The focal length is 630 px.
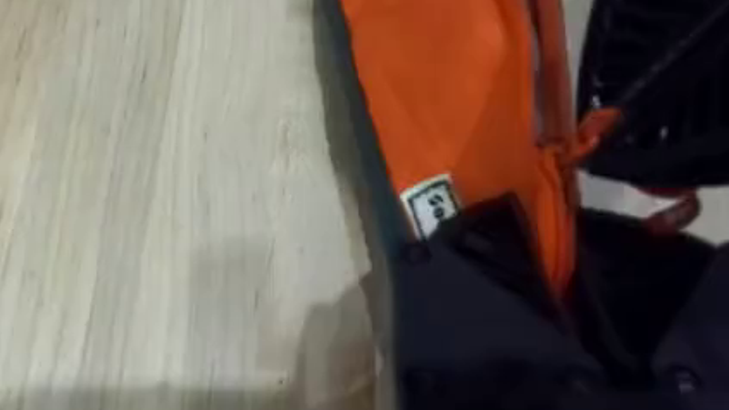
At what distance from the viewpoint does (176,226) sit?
9.97 inches

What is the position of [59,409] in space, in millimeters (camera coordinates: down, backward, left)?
(70, -225, 104)

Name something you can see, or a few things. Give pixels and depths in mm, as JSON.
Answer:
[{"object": "bag", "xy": [435, 62], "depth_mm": 194}]

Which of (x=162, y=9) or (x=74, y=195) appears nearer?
(x=74, y=195)

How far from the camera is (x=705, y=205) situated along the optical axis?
310 mm

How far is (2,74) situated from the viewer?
0.26 meters

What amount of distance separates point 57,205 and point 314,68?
0.12m

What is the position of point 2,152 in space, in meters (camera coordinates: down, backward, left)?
(-0.021, -0.249, 0.140)

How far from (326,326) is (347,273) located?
0.076 feet

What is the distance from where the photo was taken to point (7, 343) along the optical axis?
22.8 centimetres

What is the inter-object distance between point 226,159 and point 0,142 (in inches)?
3.35

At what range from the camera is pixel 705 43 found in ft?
0.44

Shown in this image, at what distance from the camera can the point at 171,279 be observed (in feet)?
0.81

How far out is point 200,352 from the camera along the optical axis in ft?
0.79

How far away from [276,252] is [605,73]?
0.496 feet

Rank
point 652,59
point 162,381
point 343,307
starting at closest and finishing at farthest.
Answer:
point 652,59 → point 162,381 → point 343,307

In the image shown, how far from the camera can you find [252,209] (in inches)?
10.29

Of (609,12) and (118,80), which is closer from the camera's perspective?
(609,12)
